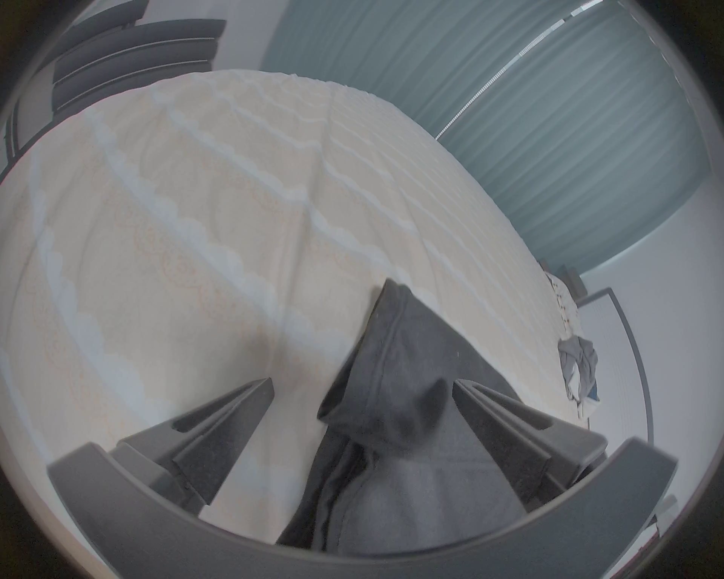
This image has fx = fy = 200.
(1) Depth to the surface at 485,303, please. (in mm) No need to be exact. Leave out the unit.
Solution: 238
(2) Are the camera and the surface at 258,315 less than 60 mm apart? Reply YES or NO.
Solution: NO
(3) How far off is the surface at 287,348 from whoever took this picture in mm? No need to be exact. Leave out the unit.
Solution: 92
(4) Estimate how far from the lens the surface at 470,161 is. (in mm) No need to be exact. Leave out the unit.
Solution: 1091
